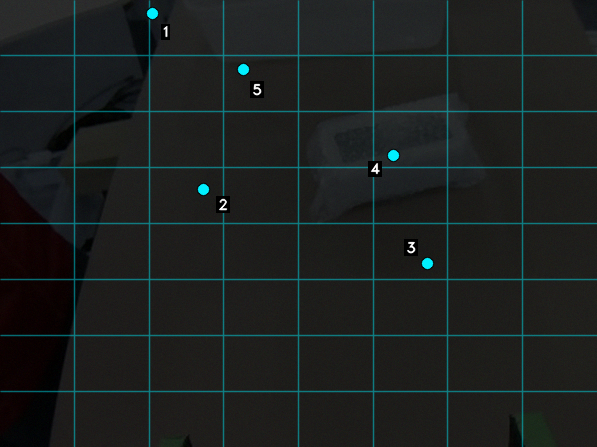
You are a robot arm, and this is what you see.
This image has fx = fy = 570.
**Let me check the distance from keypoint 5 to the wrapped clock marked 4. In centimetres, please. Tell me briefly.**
approx 29.1 cm

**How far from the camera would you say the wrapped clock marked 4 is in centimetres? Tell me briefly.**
Roughly 52.2 cm from the viewpoint.

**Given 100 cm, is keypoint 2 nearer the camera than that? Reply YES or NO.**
YES.

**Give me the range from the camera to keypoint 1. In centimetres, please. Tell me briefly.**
About 128.1 cm from the camera.

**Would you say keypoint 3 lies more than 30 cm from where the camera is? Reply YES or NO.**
YES.

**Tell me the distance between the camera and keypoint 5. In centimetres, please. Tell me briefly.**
72.2 cm.

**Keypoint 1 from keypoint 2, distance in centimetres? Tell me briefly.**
Looks like 85.7 cm.

